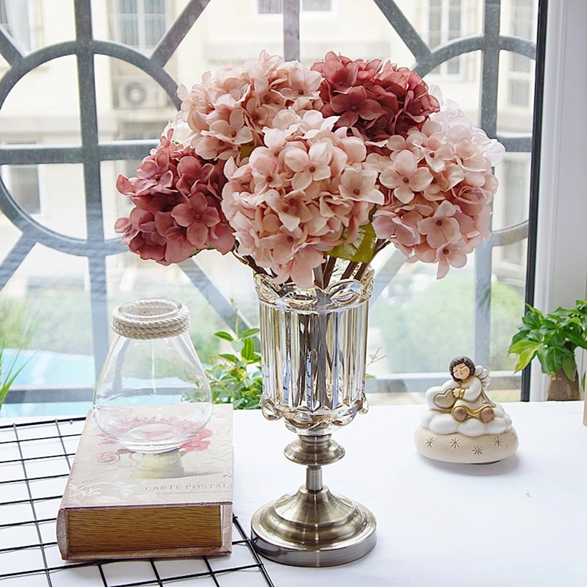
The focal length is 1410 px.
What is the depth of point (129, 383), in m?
1.510
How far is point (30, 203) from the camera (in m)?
2.008
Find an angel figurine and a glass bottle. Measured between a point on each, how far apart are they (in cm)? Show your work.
Angel figurine: pixel (465, 418), depth ≈ 161.5 cm
Glass bottle: pixel (152, 379), depth ≈ 150.9 cm
Offset across the image ≈ 35.1 cm
Depth offset = 161.5 - 150.9 = 10.6 cm
Straight-line distance = sqrt(offset across the image^2 + depth offset^2) = sqrt(35.1^2 + 10.6^2) = 36.7 cm
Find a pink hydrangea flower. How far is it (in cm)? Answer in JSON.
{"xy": [174, 205], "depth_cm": 130.0}
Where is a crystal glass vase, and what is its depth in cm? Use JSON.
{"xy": [314, 412], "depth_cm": 139.0}
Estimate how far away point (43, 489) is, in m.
1.544
